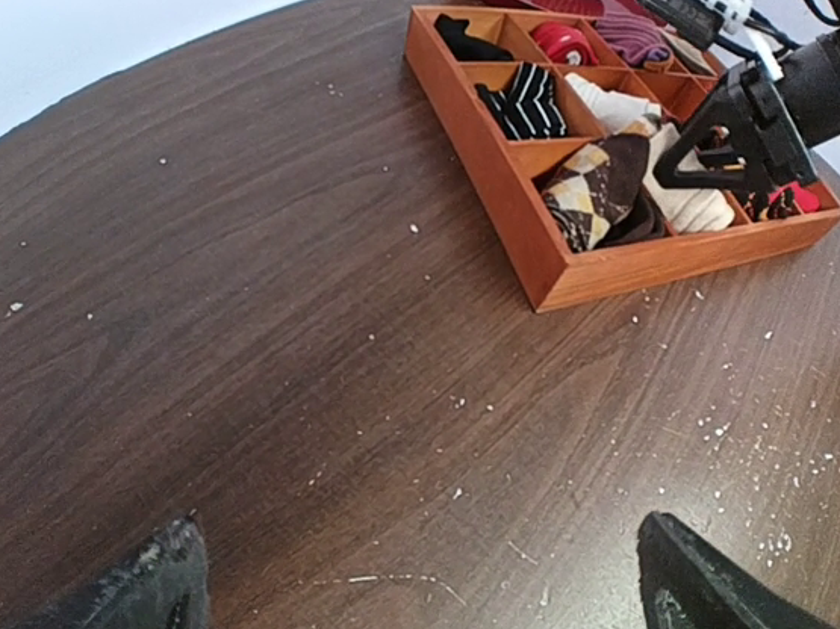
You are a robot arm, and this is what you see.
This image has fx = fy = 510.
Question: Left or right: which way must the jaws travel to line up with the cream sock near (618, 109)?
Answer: right

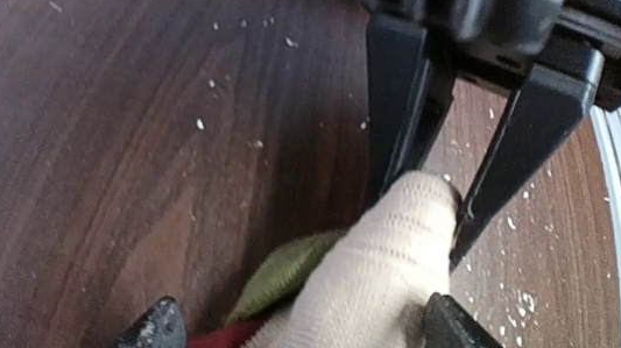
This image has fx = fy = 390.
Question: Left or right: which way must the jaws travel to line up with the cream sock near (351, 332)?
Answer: right

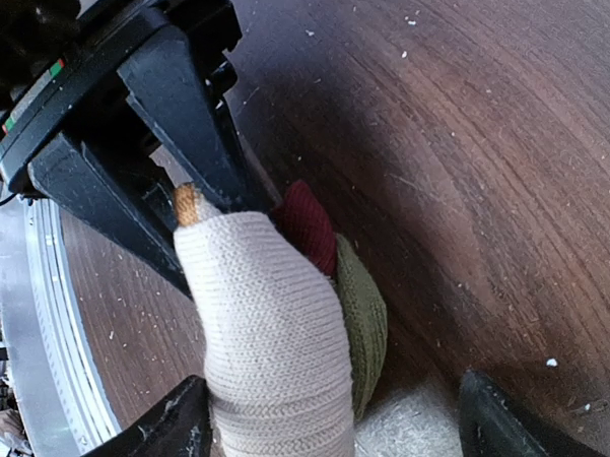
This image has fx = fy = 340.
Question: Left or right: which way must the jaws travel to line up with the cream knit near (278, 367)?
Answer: left

